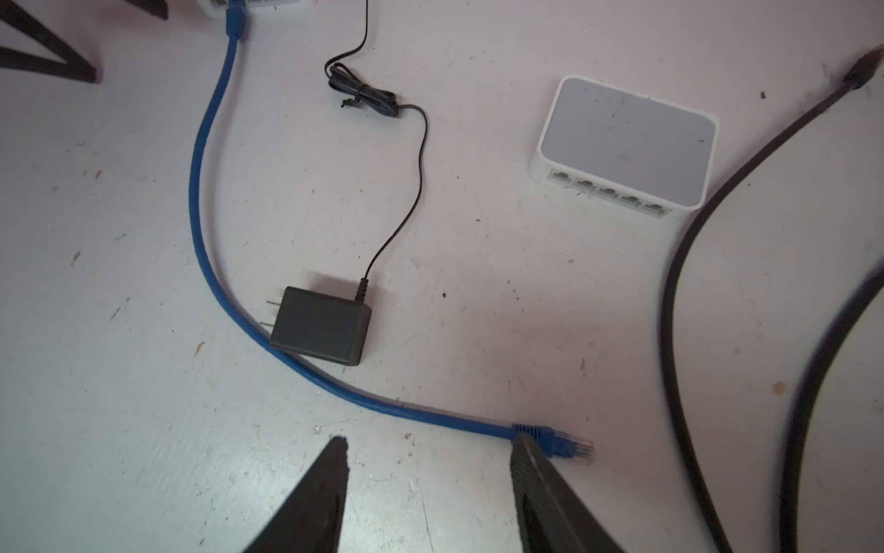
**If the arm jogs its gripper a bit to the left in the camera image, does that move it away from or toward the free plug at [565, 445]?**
Away from.

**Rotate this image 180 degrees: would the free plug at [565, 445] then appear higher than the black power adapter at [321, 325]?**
Yes.

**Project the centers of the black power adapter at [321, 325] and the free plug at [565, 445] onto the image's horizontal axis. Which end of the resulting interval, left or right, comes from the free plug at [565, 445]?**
Right.

